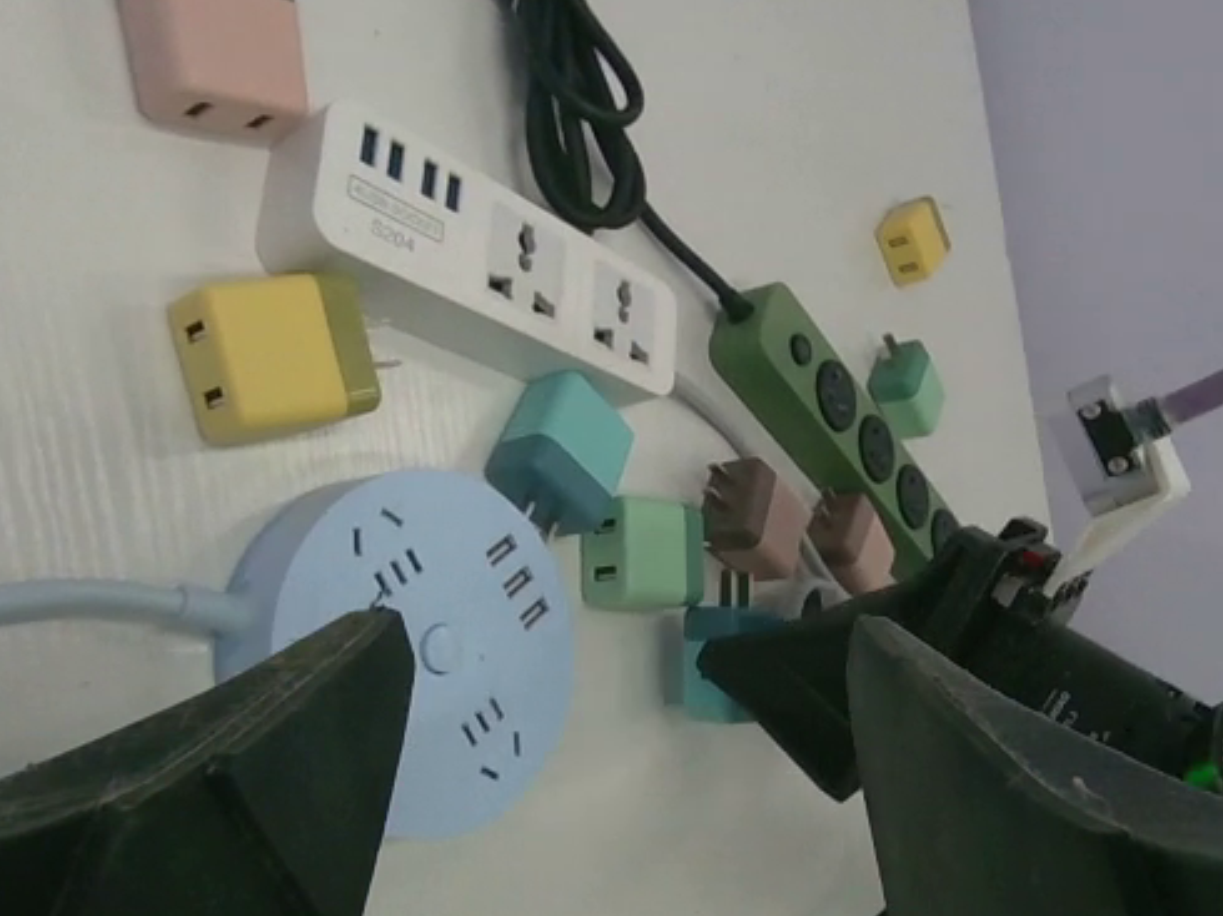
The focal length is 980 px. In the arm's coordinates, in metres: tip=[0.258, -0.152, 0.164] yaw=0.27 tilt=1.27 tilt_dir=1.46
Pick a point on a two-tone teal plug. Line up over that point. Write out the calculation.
Two-tone teal plug: at (557, 462)
Where the gripper would land: (162, 658)
Error right in the picture ≈ 0.113 m
Error up in the picture ≈ 0.071 m
Picture right, in the arm's axes = (cos(yaw), sin(yaw)) = (cos(0.27), sin(0.27)) = (0.964, 0.267)
Picture up, in the arm's axes = (-sin(yaw), cos(yaw)) = (-0.267, 0.964)
Move = error right × picture right + error up × picture up = 0.113 × (0.964, 0.267) + 0.071 × (-0.267, 0.964) = (0.090, 0.099) m
New position = tip + move = (0.258, -0.152) + (0.090, 0.099) = (0.348, -0.053) m
Length of the move = √(0.090² + 0.099²) = 0.134 m
Lined up before the move (within 0.02 m)? 0.134 ≥ 0.02, so no
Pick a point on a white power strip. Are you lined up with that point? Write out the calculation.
White power strip: at (370, 200)
Where the gripper would land: (162, 658)
Error right in the picture ≈ 0.031 m
Error up in the picture ≈ 0.131 m
Picture right, in the arm's axes = (cos(yaw), sin(yaw)) = (cos(0.27), sin(0.27)) = (0.964, 0.267)
Picture up, in the arm's axes = (-sin(yaw), cos(yaw)) = (-0.267, 0.964)
Move = error right × picture right + error up × picture up = 0.031 × (0.964, 0.267) + 0.131 × (-0.267, 0.964) = (-0.005, 0.135) m
New position = tip + move = (0.258, -0.152) + (-0.005, 0.135) = (0.253, -0.017) m
Length of the move = √((-0.005)² + 0.135²) = 0.135 m
Lined up (within 0.02 m)? 0.135 ≥ 0.02, so no
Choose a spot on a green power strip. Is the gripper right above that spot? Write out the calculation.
Green power strip: at (774, 355)
Where the gripper would land: (162, 658)
Error right in the picture ≈ 0.245 m
Error up in the picture ≈ 0.148 m
Picture right, in the arm's axes = (cos(yaw), sin(yaw)) = (cos(0.27), sin(0.27)) = (0.964, 0.267)
Picture up, in the arm's axes = (-sin(yaw), cos(yaw)) = (-0.267, 0.964)
Move = error right × picture right + error up × picture up = 0.245 × (0.964, 0.267) + 0.148 × (-0.267, 0.964) = (0.197, 0.208) m
New position = tip + move = (0.258, -0.152) + (0.197, 0.208) = (0.455, 0.056) m
Length of the move = √(0.197² + 0.208²) = 0.286 m
Lined up (within 0.02 m)? 0.286 ≥ 0.02, so no
